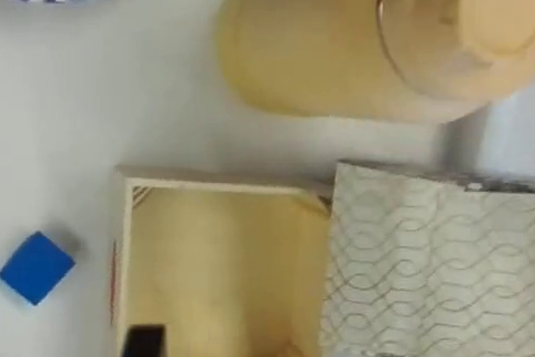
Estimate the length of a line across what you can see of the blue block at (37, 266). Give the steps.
Physical size: about 3.6 cm
Opposite edges: (17, 291), (55, 245)
Size in pixels = sqrt((55 - 17)^2 + (291 - 245)^2) = 60 px
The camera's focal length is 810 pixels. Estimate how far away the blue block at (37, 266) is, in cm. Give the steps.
Depth = focal length * physical size / size in pixels = 810 * 3.6 / 60 = 48.6 cm
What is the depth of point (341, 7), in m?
0.331
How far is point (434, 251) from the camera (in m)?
0.431
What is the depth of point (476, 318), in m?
0.428
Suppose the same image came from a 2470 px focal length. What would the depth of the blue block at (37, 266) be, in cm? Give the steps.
Depth = focal length * physical size / size in pixels = 2470 * 3.6 / 60 = 148.2 cm
